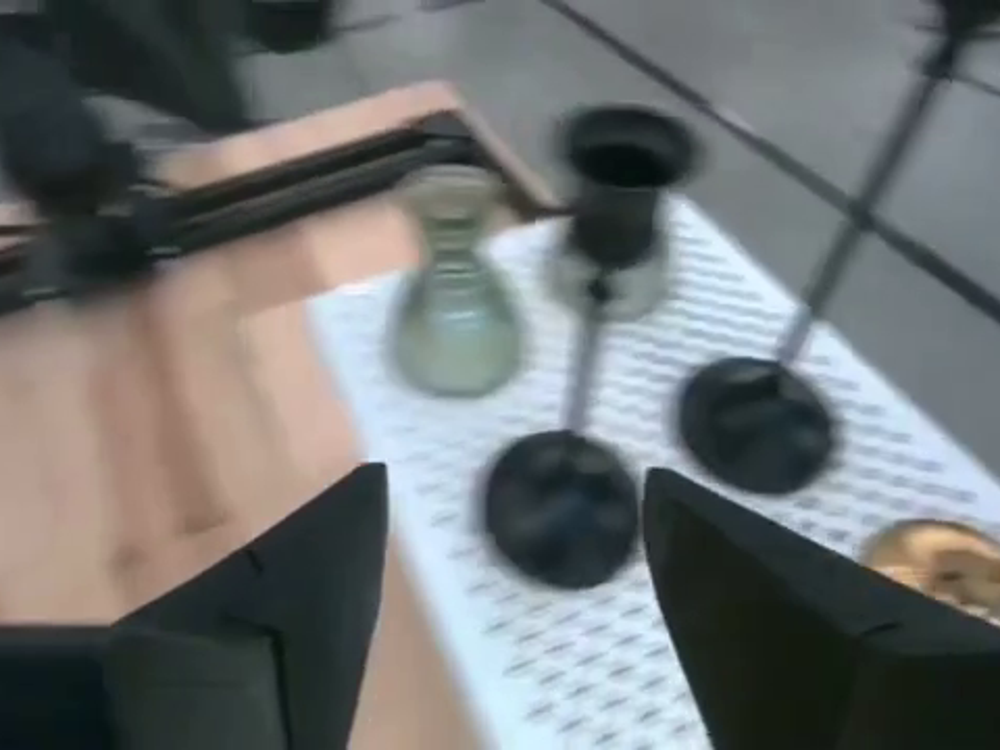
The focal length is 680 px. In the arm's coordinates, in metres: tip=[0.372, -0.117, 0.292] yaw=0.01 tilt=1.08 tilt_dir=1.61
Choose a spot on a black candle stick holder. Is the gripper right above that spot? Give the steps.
Black candle stick holder: pixel (561, 488)
Spot straight below the gripper: (506, 732)
Offset right in the picture ≈ 0.023 m
Offset up in the picture ≈ 0.076 m
Picture right, in the arm's axes = (cos(yaw), sin(yaw)) = (cos(0.01), sin(0.01)) = (1.000, 0.010)
Picture up, in the arm's axes = (-sin(yaw), cos(yaw)) = (-0.010, 1.000)
Move = offset right * picture right + offset up * picture up = 0.023 * (1.000, 0.010) + 0.076 * (-0.010, 1.000) = (0.022, 0.076) m
New position = tip + move = (0.372, -0.117) + (0.022, 0.076) = (0.394, -0.041) m
Length of the move = sqrt(0.022^2 + 0.076^2) = 0.079 m
Lined up (within 0.02 m)? 0.079 >= 0.02, so no
